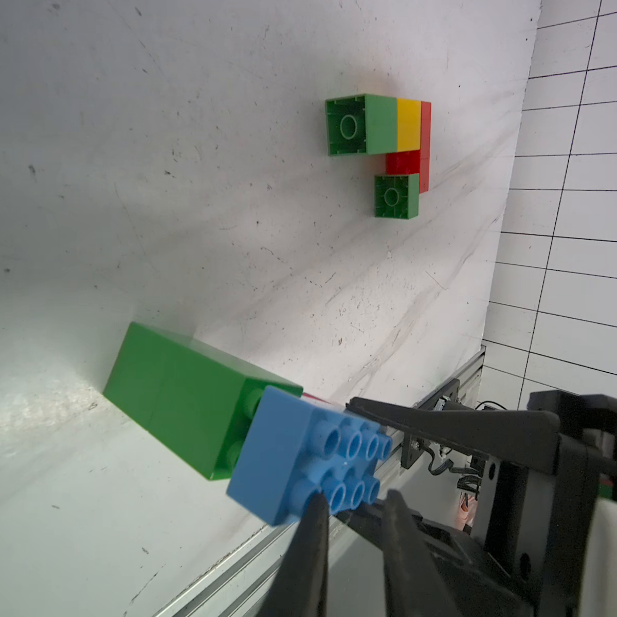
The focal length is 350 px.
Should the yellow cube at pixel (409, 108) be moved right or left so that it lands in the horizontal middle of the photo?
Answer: left
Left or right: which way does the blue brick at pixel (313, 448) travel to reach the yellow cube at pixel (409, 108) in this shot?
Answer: right
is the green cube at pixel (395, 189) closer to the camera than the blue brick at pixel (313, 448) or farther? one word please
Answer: farther
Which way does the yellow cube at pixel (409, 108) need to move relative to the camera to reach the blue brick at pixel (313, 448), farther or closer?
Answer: closer
